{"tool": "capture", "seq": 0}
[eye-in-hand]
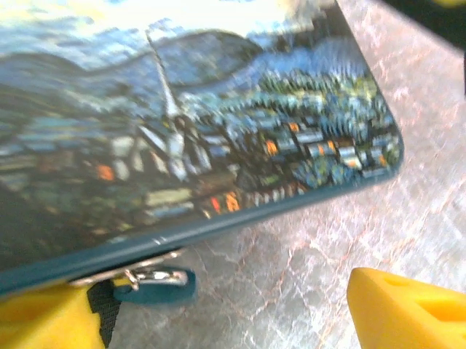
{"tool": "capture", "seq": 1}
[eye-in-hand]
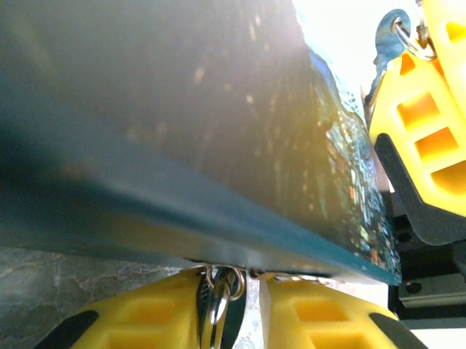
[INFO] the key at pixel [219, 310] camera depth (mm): 75
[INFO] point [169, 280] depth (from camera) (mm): 80
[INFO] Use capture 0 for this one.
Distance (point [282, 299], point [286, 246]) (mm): 26
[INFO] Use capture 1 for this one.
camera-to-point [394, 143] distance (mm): 92
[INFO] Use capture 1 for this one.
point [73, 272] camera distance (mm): 80
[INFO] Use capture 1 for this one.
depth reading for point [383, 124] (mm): 92
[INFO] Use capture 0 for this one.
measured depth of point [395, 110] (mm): 234
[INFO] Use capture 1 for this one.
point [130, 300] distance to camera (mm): 69
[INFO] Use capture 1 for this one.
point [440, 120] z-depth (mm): 82
